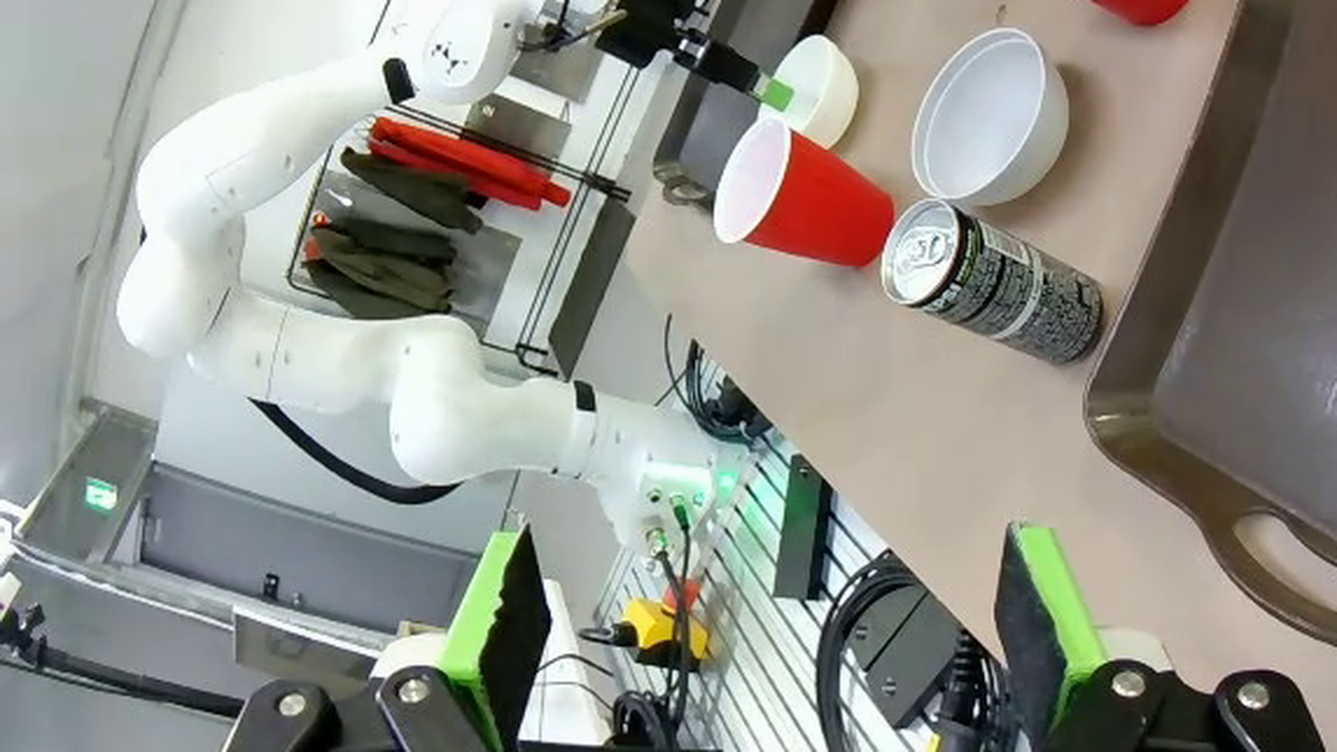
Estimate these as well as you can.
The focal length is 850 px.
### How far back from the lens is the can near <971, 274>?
approximately 370 mm

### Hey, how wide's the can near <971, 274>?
approximately 49 mm

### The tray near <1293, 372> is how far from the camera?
approximately 310 mm

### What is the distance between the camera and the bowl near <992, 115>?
approximately 529 mm

